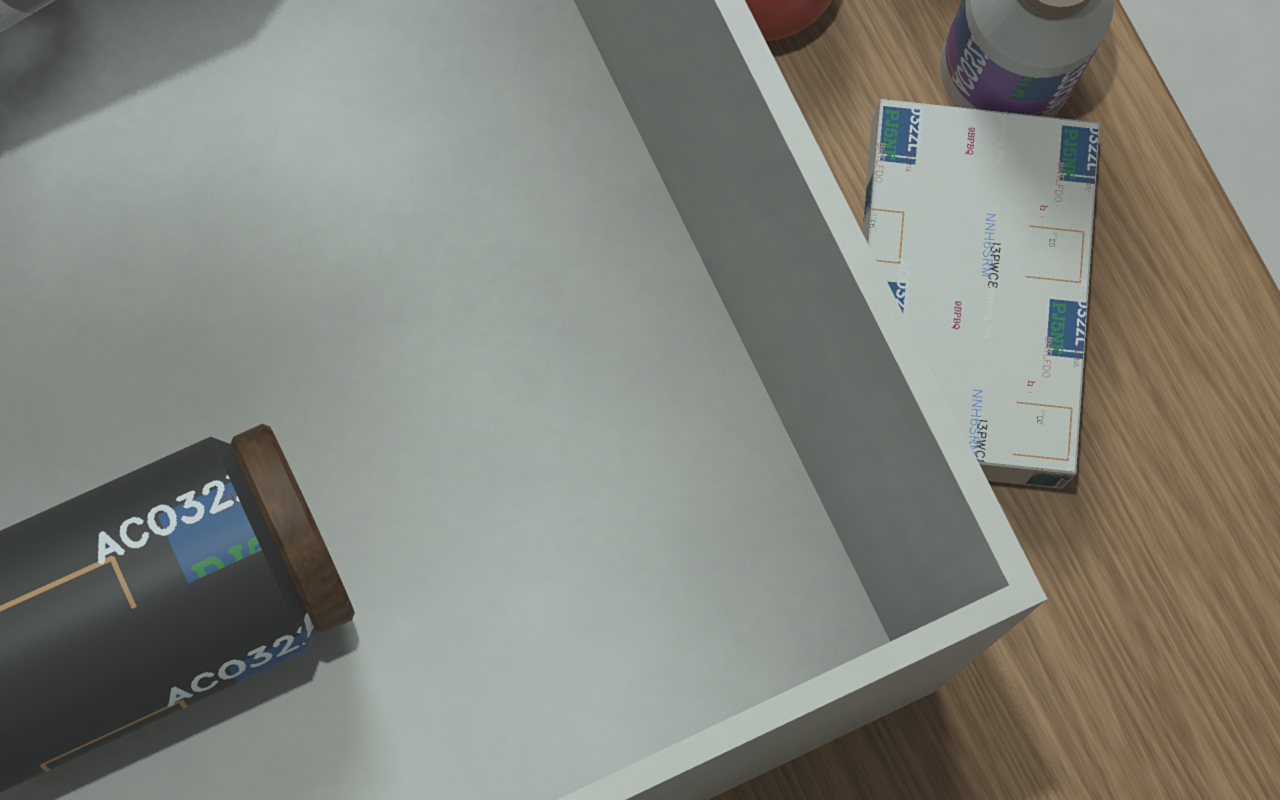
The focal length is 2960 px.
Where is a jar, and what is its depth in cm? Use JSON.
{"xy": [155, 597], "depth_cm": 97.7}
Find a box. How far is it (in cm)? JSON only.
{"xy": [991, 270], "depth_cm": 107.1}
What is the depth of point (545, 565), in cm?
106.7
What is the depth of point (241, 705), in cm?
105.1
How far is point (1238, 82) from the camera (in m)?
1.864
